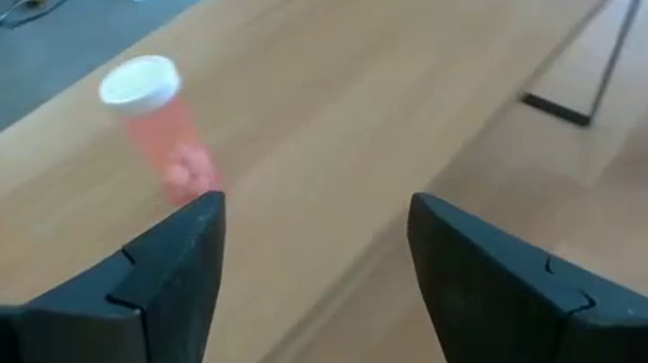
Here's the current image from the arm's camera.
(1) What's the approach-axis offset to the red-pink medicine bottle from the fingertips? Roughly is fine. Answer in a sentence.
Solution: The forward distance from the fingertips along the approach axis to the red-pink medicine bottle is 7 centimetres.
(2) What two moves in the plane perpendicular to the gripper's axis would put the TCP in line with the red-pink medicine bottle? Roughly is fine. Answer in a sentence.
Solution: The horizontal and vertical correction to target the red-pink medicine bottle is 6 centimetres to the left and 1 centimetre up.
